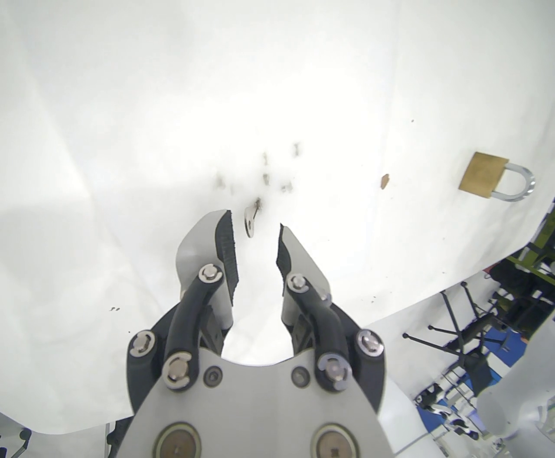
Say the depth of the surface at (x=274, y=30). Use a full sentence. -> The camera sees the surface at (x=274, y=30) at a depth of 10.6 centimeters.
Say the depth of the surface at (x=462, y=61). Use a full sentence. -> The camera sees the surface at (x=462, y=61) at a depth of 15.6 centimeters.
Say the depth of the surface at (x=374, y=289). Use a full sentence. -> The camera sees the surface at (x=374, y=289) at a depth of 27.9 centimeters.
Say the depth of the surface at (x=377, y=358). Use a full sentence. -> The camera sees the surface at (x=377, y=358) at a depth of 6.5 centimeters.
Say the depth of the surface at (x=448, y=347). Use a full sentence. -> The camera sees the surface at (x=448, y=347) at a depth of 192.5 centimeters.
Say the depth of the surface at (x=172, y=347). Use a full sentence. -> The camera sees the surface at (x=172, y=347) at a depth of 6.4 centimeters.
